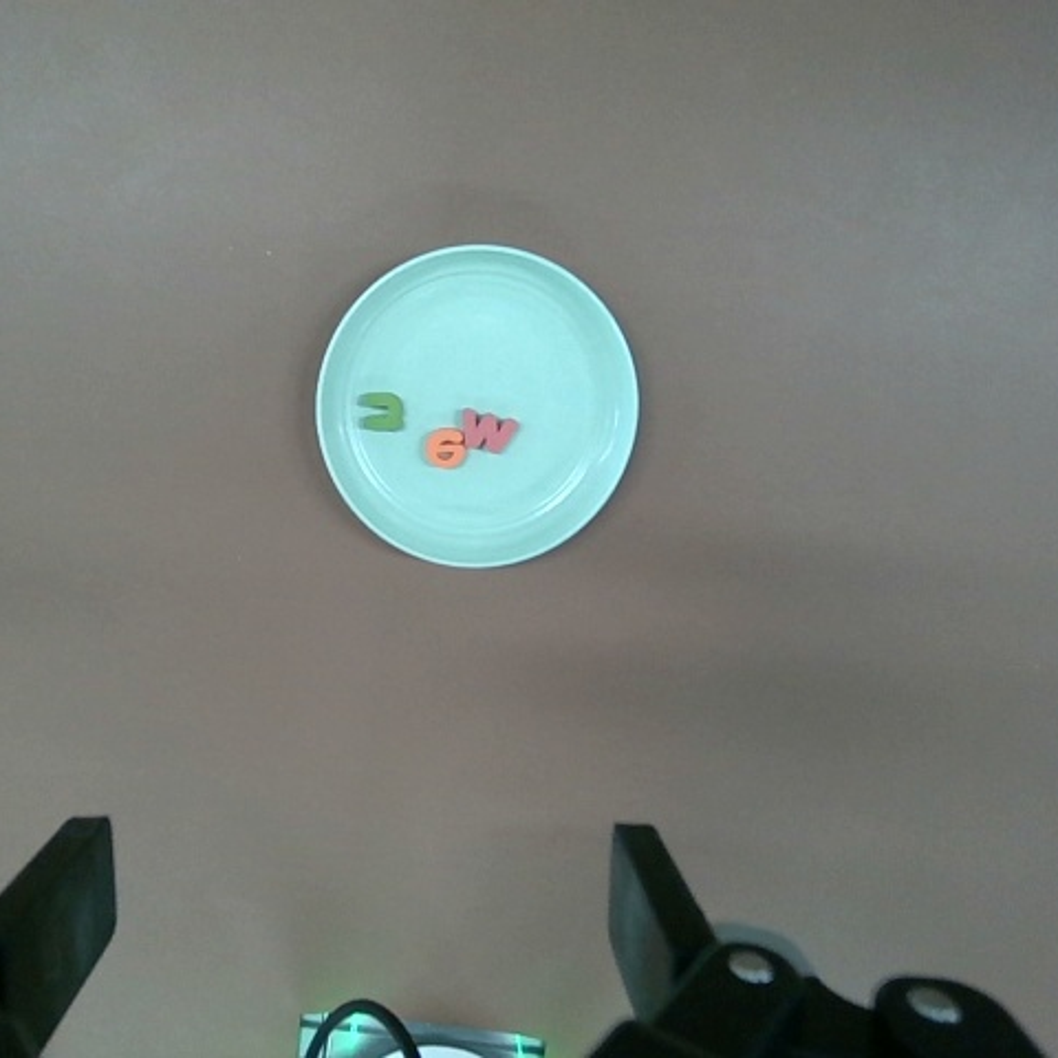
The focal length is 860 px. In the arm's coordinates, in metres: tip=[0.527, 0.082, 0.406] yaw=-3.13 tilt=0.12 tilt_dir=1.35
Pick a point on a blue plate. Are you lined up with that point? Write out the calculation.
Blue plate: pixel (481, 329)
Where the gripper would land: (419, 481)
Error right in the image ≈ 0.040 m
Error up in the image ≈ 0.097 m
Image right, in the arm's axes = (cos(yaw), sin(yaw)) = (cos(-3.13), sin(-3.13)) = (-1.000, -0.012)
Image up, in the arm's axes = (-sin(yaw), cos(yaw)) = (0.012, -1.000)
Move = error right × image right + error up × image up = 0.040 × (-1.000, -0.012) + 0.097 × (0.012, -1.000) = (-0.039, -0.097) m
Goal = tip + move = (0.527, 0.082) + (-0.039, -0.097) = (0.488, -0.015) m
Length of the move = √((-0.039)² + (-0.097)²) = 0.105 m
Lined up (within 0.02 m)? 0.105 ≥ 0.02, so no
